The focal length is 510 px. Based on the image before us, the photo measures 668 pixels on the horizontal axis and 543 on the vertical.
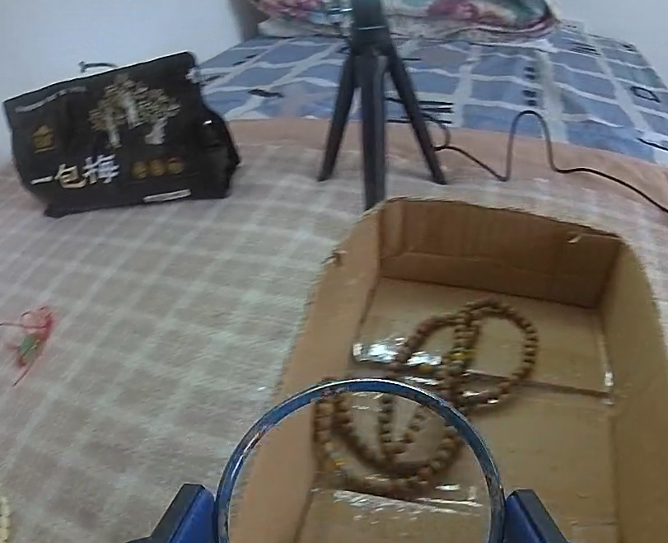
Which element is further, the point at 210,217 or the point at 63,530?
the point at 210,217

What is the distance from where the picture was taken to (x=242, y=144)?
1.881 ft

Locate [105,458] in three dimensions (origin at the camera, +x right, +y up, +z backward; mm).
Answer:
(-132, -101, -253)

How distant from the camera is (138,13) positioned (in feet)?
2.790

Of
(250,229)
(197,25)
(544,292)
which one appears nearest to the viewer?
(544,292)

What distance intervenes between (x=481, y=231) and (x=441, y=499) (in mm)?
167

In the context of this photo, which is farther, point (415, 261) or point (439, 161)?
point (439, 161)

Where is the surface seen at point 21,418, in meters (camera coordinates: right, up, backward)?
(-0.210, -0.088, -0.281)

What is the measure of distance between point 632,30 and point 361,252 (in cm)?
148.2

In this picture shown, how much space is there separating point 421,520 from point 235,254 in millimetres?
256

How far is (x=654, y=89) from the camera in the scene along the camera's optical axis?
2.765ft

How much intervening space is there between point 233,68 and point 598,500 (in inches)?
38.39

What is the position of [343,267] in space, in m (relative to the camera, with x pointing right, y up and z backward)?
(0.005, 0.002, -0.281)

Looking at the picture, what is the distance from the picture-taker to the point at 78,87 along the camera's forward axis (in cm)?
42.0

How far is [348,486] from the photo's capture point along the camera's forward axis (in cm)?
22.5

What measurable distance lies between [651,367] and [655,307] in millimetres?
33

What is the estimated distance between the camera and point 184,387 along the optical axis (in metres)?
0.291

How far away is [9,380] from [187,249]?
0.179 meters

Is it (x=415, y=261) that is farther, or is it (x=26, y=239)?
(x=26, y=239)

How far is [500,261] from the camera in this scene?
31.6 centimetres

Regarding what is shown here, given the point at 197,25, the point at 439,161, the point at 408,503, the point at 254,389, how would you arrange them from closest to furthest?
the point at 408,503, the point at 254,389, the point at 439,161, the point at 197,25

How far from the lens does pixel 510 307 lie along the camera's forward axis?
0.303 m

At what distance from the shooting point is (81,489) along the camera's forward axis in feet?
0.780
